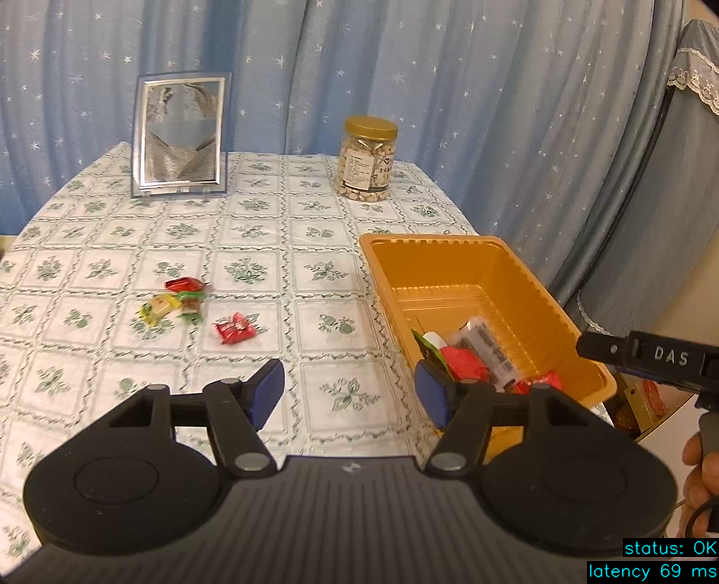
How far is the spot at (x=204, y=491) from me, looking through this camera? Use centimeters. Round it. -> 5
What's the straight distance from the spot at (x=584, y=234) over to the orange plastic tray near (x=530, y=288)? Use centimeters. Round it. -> 105
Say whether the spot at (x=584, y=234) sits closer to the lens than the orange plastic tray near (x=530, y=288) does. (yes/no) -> No.
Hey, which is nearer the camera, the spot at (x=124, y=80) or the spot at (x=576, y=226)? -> spot at (x=124, y=80)
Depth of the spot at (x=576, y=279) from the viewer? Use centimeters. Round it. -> 117
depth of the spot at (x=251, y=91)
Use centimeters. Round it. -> 63
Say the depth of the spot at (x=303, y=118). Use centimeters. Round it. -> 72
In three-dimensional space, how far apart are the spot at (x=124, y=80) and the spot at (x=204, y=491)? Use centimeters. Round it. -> 88
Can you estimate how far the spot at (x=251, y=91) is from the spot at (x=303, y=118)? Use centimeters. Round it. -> 15
